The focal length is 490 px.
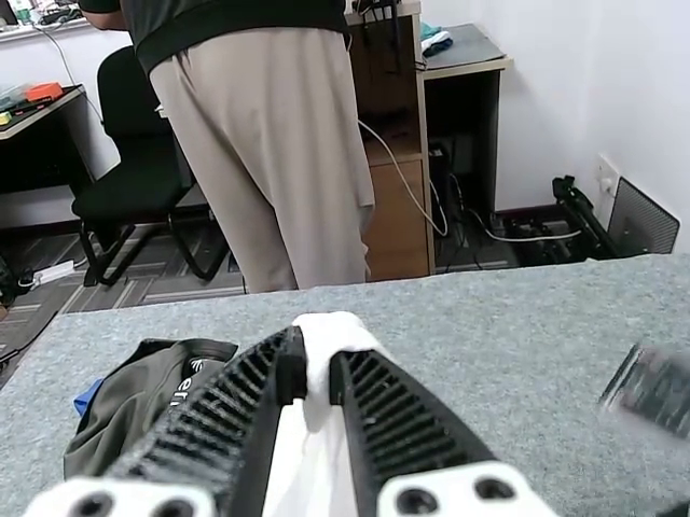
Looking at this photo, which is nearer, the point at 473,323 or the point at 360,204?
the point at 473,323

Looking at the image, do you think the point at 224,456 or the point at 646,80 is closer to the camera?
the point at 224,456

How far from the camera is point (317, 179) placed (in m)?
0.762

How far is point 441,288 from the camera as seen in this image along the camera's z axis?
602 mm

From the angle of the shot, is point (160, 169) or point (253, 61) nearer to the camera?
point (253, 61)

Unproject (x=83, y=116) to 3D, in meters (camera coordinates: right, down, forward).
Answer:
(-1.108, -0.613, 2.209)

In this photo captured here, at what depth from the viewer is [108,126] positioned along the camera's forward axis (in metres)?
2.103

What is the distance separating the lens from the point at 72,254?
231.1cm

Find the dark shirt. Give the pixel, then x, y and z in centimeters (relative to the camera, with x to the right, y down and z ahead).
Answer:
(140, 399), at (-18.7, 14.3, 48.4)

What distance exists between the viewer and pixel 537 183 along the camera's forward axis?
69.42 inches

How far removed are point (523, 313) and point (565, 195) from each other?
132.8 centimetres

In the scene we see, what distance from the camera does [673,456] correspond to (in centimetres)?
37.5

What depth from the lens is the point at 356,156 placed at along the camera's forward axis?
2.669ft

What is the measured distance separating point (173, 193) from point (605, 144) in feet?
4.720

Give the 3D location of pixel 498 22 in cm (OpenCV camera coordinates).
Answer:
(52.2, -72.0, 153.2)

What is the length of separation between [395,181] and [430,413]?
1.175 metres

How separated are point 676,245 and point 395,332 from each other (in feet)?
3.279

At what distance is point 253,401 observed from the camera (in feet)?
0.326
